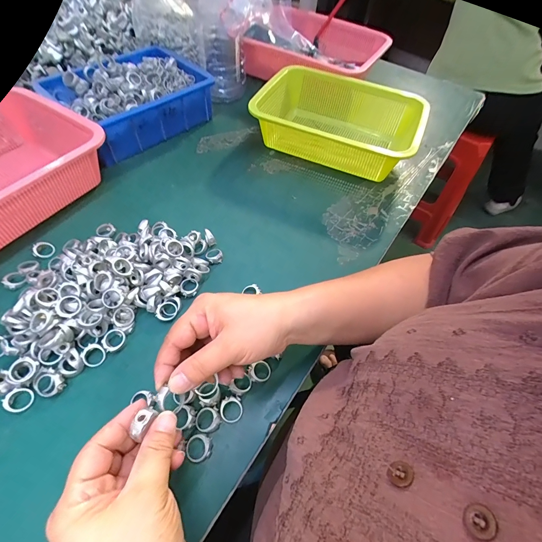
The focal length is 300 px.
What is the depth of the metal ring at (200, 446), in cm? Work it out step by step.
Opposite edges: (198, 433), (198, 463)
Actual size ≈ 2.6 cm
Size in the image = 463 − 433 = 30 px
Distance = focal length × actual size / size in the image = 300 × 2.6 / 30 = 26.0 cm
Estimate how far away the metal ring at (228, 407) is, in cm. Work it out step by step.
Opposite edges: (231, 395), (231, 424)
Actual size ≈ 2.7 cm
Size in the image = 424 − 395 = 29 px
Distance = focal length × actual size / size in the image = 300 × 2.7 / 29 = 27.9 cm
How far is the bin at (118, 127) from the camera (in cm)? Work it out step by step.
Opposite edges: (33, 84), (211, 116)
Actual size ≈ 31.7 cm
Size in the image = √((211 − 33)² + (116 − 84)²) = 181 px
Distance = focal length × actual size / size in the image = 300 × 31.7 / 181 = 52.5 cm
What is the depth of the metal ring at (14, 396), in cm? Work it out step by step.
Opposite edges: (1, 400), (34, 400)
Actual size ≈ 3.1 cm
Size in the image = 34 − 1 = 33 px
Distance = focal length × actual size / size in the image = 300 × 3.1 / 33 = 28.2 cm
